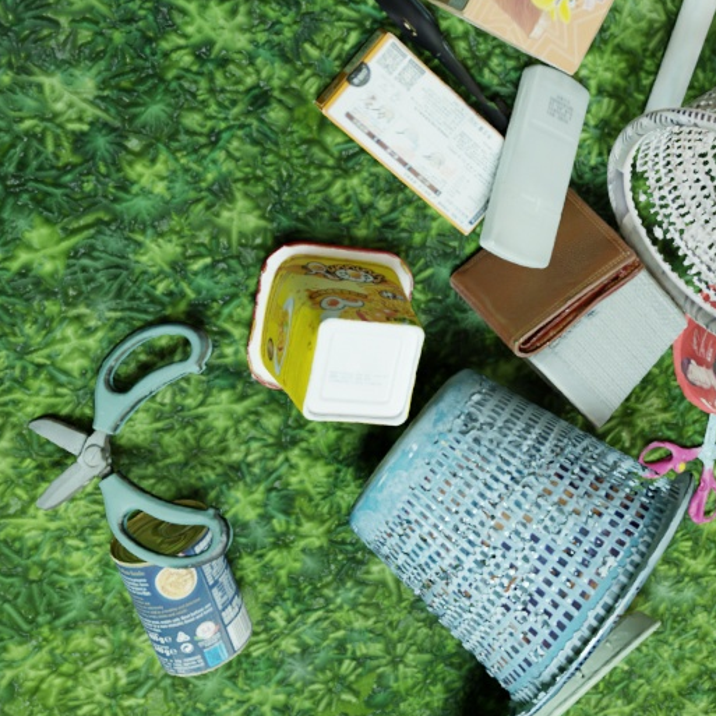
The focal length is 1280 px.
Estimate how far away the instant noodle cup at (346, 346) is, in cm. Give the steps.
Opposite edges: (332, 245), (332, 421)
True span across the line of sight ≈ 12.7 cm
Span in pixels = 421 − 245 = 176 px
Distance = focal length × true span / span in pixels = 1280 × 12.7 / 176 = 92.4 cm
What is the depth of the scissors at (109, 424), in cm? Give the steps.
Opposite edges: (155, 323), (155, 566)
True span across the line of sight ≈ 17.3 cm
Span in pixels = 566 − 323 = 243 px
Distance = focal length × true span / span in pixels = 1280 × 17.3 / 243 = 91.1 cm
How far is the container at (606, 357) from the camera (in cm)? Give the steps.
Opposite edges: (563, 395), (673, 302)
True span across the line of sight ≈ 11.6 cm
Span in pixels = √((673 − 563)² + (395 − 302)²) = 144 px
Distance = focal length × true span / span in pixels = 1280 × 11.6 / 144 = 103.1 cm
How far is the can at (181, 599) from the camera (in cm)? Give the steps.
Opposite edges: (135, 510), (205, 673)
True span across the line of sight ≈ 13.4 cm
Span in pixels = √((205 − 135)² + (673 − 510)²) = 177 px
Distance = focal length × true span / span in pixels = 1280 × 13.4 / 177 = 96.9 cm
